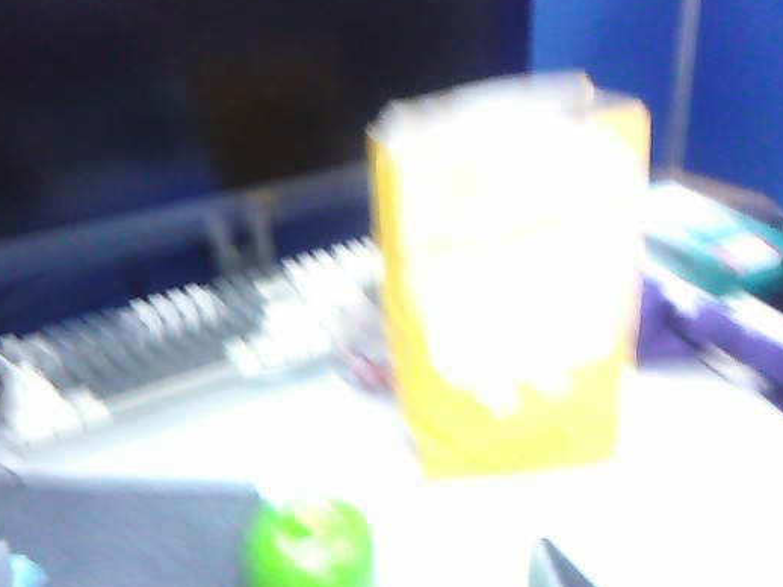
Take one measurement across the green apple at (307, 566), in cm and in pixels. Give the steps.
Physical span ≈ 7.3 cm
Endpoints: (245, 571), (371, 562)
Span in pixels = √((371 − 245)² + (571 − 562)²) = 126 px
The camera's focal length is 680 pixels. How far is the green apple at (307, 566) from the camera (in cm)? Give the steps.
Distance from the camera = focal length × physical span ÷ span in pixels = 680 × 7.3 ÷ 126 = 39.4 cm
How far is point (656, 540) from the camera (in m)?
0.46
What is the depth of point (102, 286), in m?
0.74
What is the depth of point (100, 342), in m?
0.65
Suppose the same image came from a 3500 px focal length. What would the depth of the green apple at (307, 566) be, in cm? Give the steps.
Distance from the camera = focal length × physical span ÷ span in pixels = 3500 × 7.3 ÷ 126 = 202.8 cm
